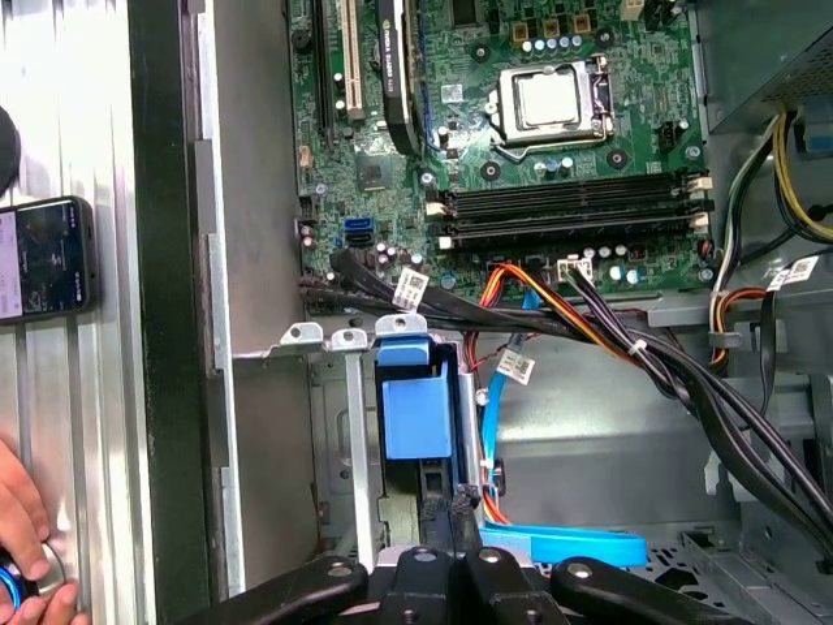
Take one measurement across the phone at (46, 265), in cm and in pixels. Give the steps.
Real span ≈ 8.1 cm
Edge pixels: (40, 199), (51, 316)
Span in the image = sqrt((51 - 40)^2 + (316 - 199)^2) = 118 px
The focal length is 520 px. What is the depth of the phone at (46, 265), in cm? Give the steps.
Distance from the camera = focal length * real span / span in the image = 520 * 8.1 / 118 = 35.7 cm
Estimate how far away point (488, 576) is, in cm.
10.1
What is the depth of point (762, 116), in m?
0.29
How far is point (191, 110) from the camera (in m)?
0.17
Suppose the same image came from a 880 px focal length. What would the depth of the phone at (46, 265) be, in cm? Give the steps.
Distance from the camera = focal length * real span / span in the image = 880 * 8.1 / 118 = 60.4 cm
